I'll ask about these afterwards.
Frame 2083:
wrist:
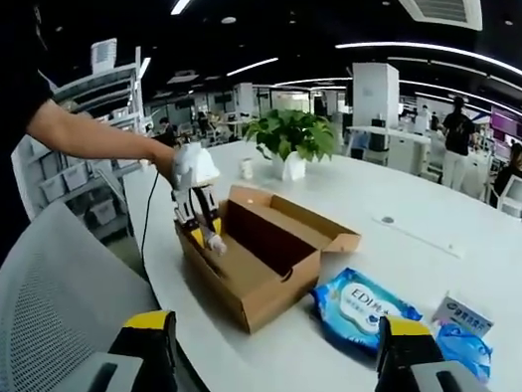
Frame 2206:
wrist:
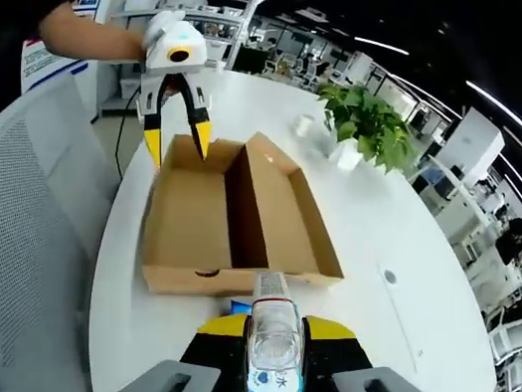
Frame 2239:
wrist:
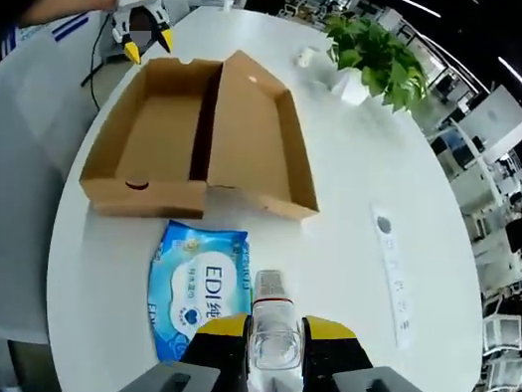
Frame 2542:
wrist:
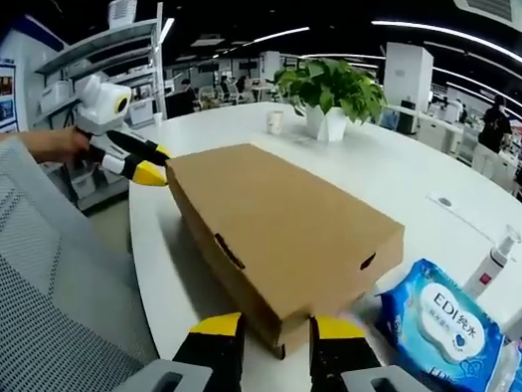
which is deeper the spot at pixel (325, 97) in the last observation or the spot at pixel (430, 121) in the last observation The spot at pixel (430, 121) in the last observation.
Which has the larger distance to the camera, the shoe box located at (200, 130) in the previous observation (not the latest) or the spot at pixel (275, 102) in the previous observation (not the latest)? The spot at pixel (275, 102) in the previous observation (not the latest).
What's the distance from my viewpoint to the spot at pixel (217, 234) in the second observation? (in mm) 358 mm.
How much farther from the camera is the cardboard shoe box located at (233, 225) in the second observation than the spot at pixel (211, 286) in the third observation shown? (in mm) 172 mm.
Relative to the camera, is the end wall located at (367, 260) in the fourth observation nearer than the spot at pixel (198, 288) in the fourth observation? Yes.
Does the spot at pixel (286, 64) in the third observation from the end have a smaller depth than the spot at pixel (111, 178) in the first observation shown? No.
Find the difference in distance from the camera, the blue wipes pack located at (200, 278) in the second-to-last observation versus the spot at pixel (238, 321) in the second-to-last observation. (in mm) 115 mm.
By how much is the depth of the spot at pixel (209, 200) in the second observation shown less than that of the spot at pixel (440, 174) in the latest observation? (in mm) 87 mm.
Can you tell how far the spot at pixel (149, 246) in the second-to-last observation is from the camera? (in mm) 240 mm.
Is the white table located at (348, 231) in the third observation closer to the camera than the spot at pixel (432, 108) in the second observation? Yes.
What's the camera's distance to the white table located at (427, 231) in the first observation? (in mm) 457 mm.
